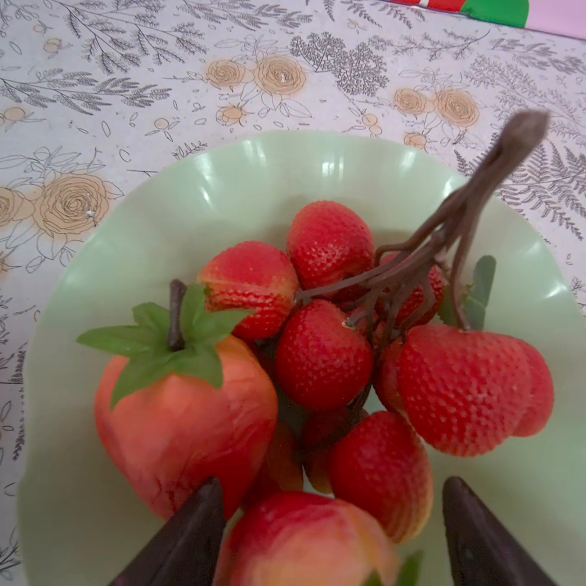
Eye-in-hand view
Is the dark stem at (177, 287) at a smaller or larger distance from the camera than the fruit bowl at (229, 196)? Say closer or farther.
closer
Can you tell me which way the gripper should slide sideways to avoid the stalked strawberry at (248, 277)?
right
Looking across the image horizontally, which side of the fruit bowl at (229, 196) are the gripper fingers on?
right
